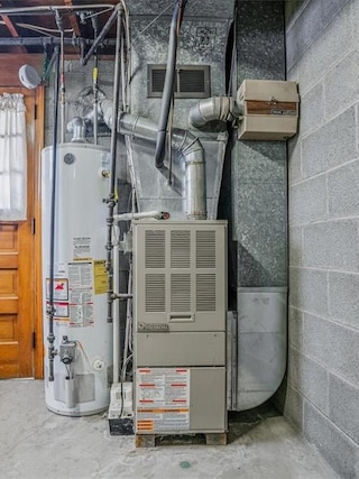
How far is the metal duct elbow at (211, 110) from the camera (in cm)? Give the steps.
Edge pixels: (188, 117), (241, 109)
Actual size ≈ 31.5 cm
Apparent size = √((241 − 188)² + (117 − 109)²) = 54 px
Focal length ≈ 340 px
Distance = focal length × actual size / apparent size = 340 × 31.5 / 54 = 198.3 cm
